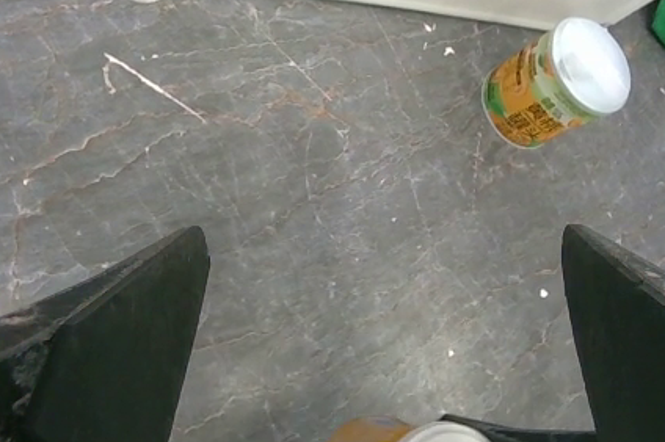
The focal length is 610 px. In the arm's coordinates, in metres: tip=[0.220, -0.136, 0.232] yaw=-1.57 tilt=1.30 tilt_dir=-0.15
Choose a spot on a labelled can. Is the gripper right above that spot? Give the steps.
Labelled can: at (566, 79)
Where the gripper would land: (183, 332)
Gap right in the image ≈ 0.220 m
Gap up in the image ≈ 0.173 m
Image right, in the arm's axes = (cos(yaw), sin(yaw)) = (cos(-1.57), sin(-1.57)) = (0.001, -1.000)
Image up, in the arm's axes = (-sin(yaw), cos(yaw)) = (1.000, 0.001)
Move = gap right · image right + gap up · image up = 0.220 · (0.001, -1.000) + 0.173 · (1.000, 0.001) = (0.173, -0.220) m
Target = tip + move = (0.220, -0.136) + (0.173, -0.220) = (0.393, -0.356) m
Length of the move = √(0.173² + (-0.220)²) = 0.280 m
Lined up (within 0.02 m)? 0.280 ≥ 0.02, so no
